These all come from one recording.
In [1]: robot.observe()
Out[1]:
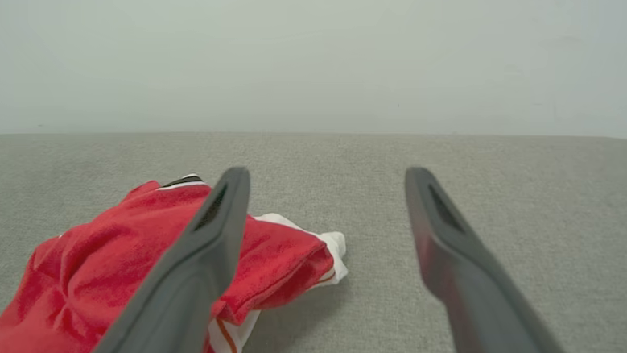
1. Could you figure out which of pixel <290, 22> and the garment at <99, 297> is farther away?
Pixel <290, 22>.
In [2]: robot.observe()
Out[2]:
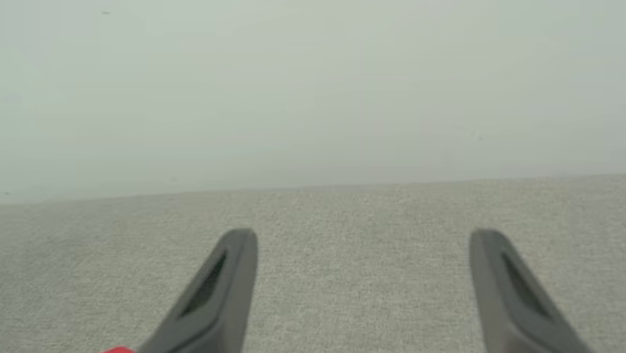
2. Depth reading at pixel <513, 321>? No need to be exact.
8 cm.
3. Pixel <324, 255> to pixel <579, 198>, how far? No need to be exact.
21 cm.
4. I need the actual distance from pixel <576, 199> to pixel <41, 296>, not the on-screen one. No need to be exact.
42 cm.
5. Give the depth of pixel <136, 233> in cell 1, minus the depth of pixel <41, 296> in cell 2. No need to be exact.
-22 cm.
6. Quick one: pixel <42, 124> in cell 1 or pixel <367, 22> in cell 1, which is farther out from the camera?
Pixel <42, 124> in cell 1.
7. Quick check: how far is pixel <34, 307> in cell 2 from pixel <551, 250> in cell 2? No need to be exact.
37 cm.
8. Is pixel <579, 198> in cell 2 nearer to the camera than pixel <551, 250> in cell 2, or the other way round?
Pixel <551, 250> in cell 2.
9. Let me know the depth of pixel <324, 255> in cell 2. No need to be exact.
39 cm.
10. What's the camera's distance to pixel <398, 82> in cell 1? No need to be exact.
59 cm.
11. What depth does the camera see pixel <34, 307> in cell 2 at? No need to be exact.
40 cm.
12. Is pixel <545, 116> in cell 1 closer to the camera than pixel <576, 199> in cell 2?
No.
